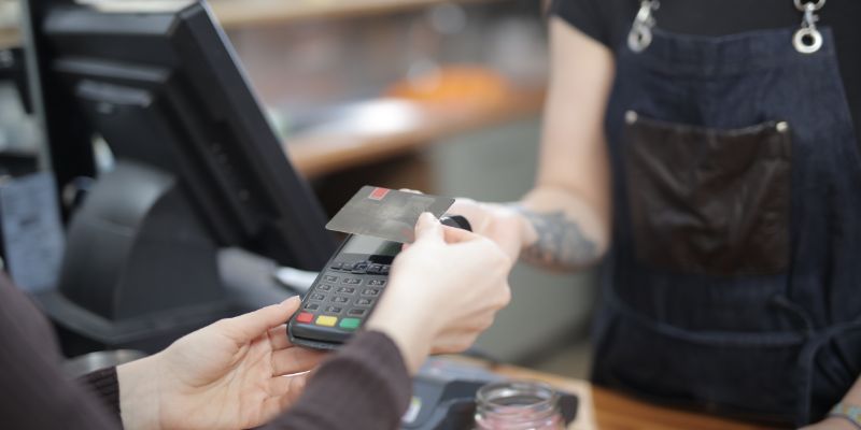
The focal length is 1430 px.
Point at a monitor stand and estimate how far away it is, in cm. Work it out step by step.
Position in the image: (136, 268)
Opposite edges: (108, 347), (166, 173)
Size in the image = √((166 − 108)² + (347 − 173)²) = 183 px
Physical size ≈ 18.6 cm
Distance = focal length × physical size ÷ size in the image = 1430 × 18.6 ÷ 183 = 145.3 cm
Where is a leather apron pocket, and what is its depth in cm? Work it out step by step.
Position in the image: (709, 196)
Opposite edges: (625, 157), (787, 232)
Size in the image = √((787 − 625)² + (232 − 157)²) = 179 px
Physical size ≈ 17.6 cm
Distance = focal length × physical size ÷ size in the image = 1430 × 17.6 ÷ 179 = 140.6 cm
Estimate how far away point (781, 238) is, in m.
1.381
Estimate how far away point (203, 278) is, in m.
1.467
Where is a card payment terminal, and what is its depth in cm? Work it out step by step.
Position in the image: (348, 290)
Opposite edges: (294, 342), (455, 215)
Size in the image = √((455 − 294)² + (342 − 215)²) = 205 px
Physical size ≈ 15.9 cm
Distance = focal length × physical size ÷ size in the image = 1430 × 15.9 ÷ 205 = 110.9 cm
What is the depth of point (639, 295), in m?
1.528
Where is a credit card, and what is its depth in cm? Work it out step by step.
Position in the image: (386, 213)
Opposite edges: (326, 225), (453, 202)
Size in the image = √((453 − 326)² + (225 − 202)²) = 129 px
Physical size ≈ 10.2 cm
Distance = focal length × physical size ÷ size in the image = 1430 × 10.2 ÷ 129 = 113.1 cm
